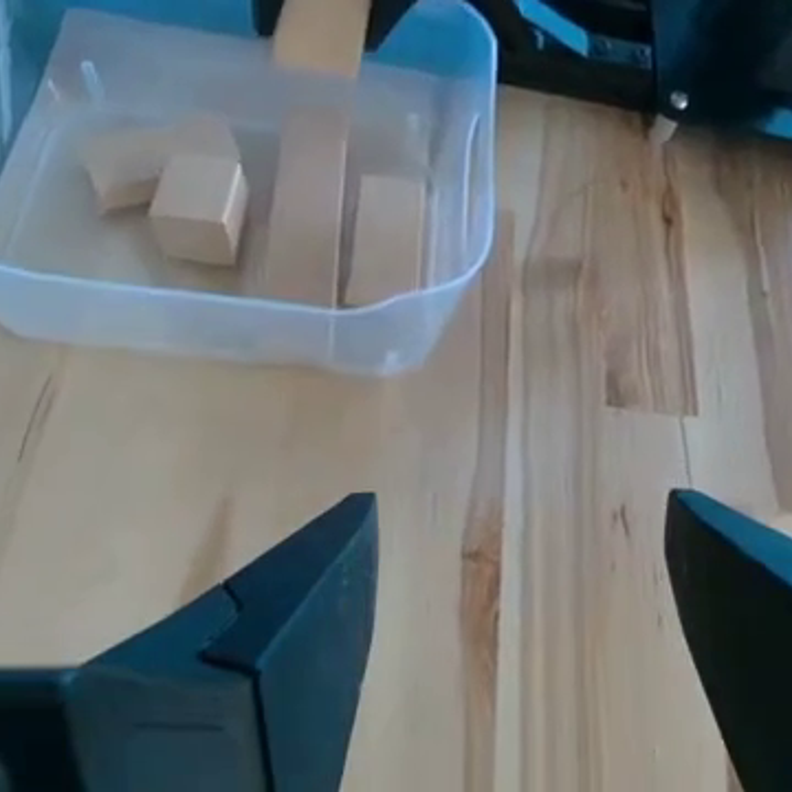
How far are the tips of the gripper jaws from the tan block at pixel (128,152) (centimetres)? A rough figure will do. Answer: The gap is 27 centimeters.
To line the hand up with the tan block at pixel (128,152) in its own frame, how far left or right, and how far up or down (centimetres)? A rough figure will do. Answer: Move the gripper 15 centimeters left and 5 centimeters up.
